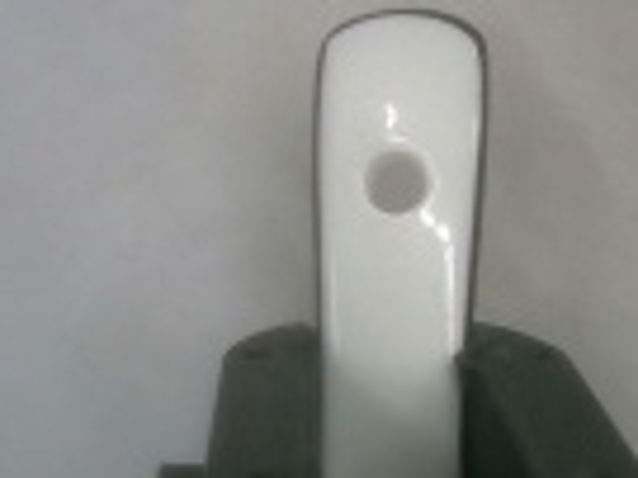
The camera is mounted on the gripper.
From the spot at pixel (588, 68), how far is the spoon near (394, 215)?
about 5.7cm

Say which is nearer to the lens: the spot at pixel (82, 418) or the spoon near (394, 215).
the spoon near (394, 215)

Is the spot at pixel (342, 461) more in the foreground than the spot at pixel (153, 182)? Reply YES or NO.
YES

